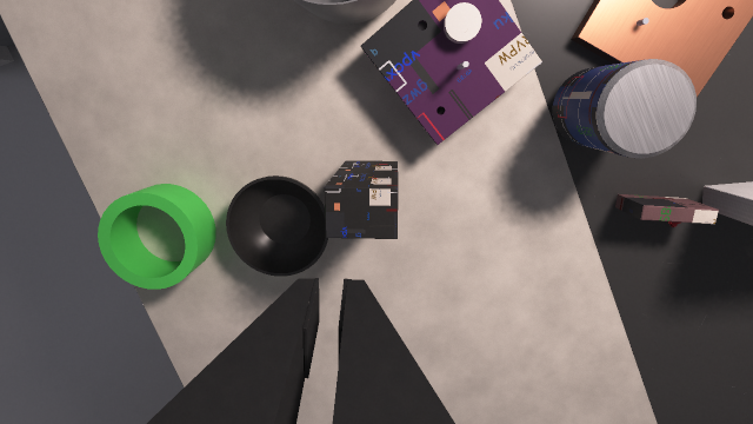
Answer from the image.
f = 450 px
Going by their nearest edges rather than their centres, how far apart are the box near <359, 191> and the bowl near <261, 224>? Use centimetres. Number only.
1.7
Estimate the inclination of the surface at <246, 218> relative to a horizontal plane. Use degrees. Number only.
45
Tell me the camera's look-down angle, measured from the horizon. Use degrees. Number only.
76
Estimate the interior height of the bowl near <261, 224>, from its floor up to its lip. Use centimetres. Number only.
3.1
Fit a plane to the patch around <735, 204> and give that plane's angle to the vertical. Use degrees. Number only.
0
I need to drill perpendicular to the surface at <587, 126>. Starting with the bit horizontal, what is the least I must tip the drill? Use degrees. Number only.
0
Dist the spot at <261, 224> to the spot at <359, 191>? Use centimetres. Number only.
19.2
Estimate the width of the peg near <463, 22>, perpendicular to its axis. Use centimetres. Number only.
3.0
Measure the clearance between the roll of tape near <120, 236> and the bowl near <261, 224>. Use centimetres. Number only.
2.7
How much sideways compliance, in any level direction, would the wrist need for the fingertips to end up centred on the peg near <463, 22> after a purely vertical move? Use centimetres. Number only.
14.4
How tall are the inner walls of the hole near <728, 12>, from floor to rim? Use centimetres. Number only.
1.2
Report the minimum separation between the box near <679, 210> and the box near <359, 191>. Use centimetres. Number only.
22.6
